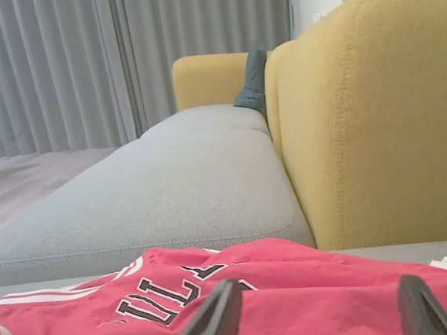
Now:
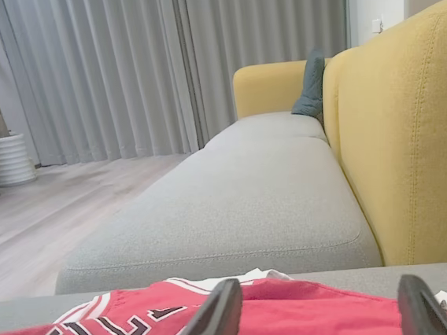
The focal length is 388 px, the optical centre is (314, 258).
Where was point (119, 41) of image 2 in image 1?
[47, 26]
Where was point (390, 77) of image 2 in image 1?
[316, 64]
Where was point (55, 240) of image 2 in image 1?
out of view
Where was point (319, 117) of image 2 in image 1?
[261, 110]
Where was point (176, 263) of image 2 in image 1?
[96, 255]
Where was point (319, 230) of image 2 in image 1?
[251, 218]
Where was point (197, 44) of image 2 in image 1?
[133, 32]
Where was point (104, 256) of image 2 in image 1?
[16, 250]
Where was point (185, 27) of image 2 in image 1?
[120, 13]
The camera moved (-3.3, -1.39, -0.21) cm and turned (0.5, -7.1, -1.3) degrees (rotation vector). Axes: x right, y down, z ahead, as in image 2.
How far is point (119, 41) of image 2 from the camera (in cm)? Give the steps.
Match in image 1: (47, 26)
Lens distortion: too large to triangulate
Estimated depth ≈ 330.6 cm
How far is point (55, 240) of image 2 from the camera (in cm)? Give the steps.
Match in image 1: out of view, so can't triangulate
Estimated depth ≈ 176.0 cm
